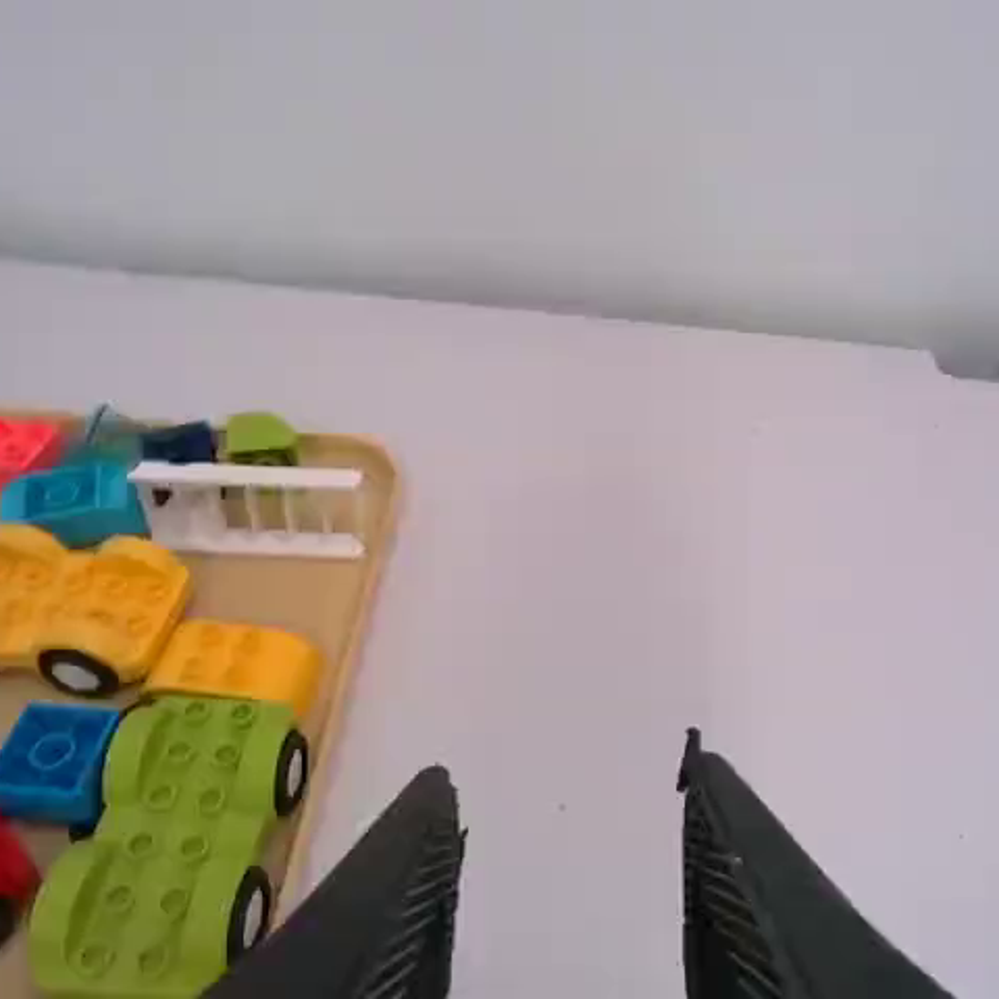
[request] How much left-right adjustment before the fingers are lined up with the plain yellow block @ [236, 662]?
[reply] It comes to 12.6 centimetres to the left.
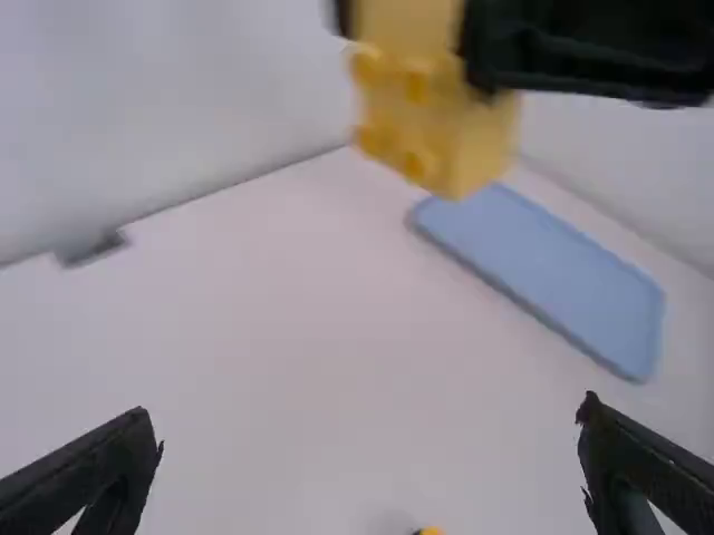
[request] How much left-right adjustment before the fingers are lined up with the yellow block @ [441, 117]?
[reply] It comes to 1.4 centimetres to the right.
